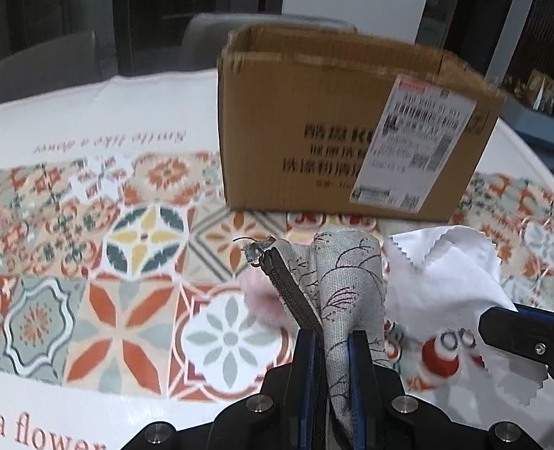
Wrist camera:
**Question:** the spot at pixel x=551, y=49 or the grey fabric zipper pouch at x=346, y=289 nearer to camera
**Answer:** the grey fabric zipper pouch at x=346, y=289

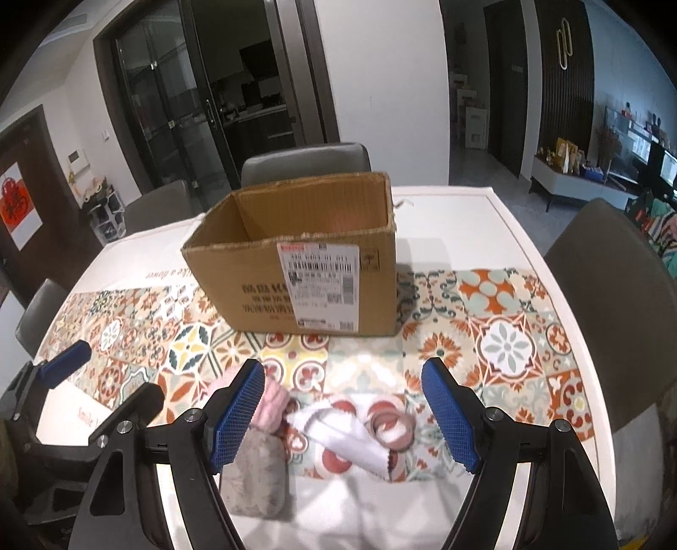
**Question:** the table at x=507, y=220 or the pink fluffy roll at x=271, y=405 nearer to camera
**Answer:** the pink fluffy roll

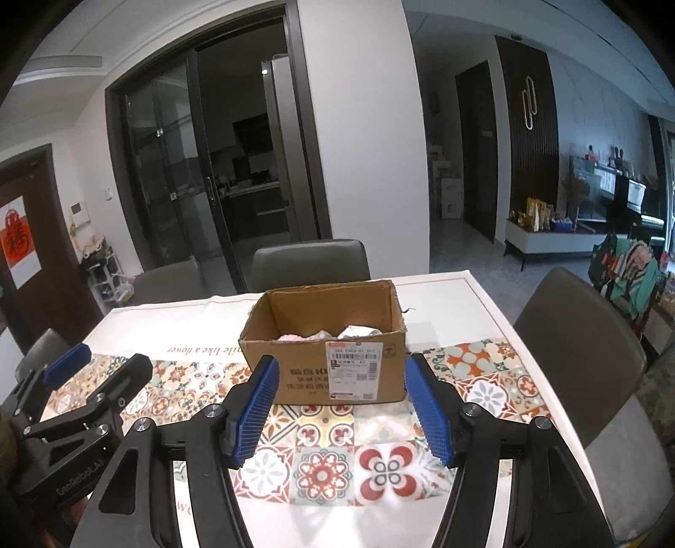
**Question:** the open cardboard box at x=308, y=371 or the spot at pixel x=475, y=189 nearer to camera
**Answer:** the open cardboard box at x=308, y=371

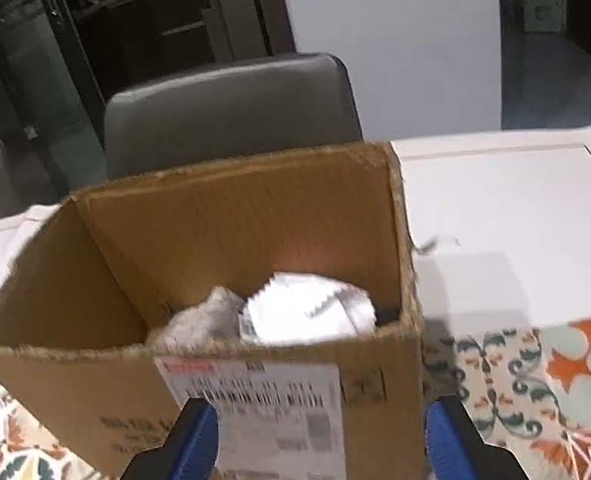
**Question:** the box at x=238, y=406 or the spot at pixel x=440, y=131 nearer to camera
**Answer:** the box at x=238, y=406

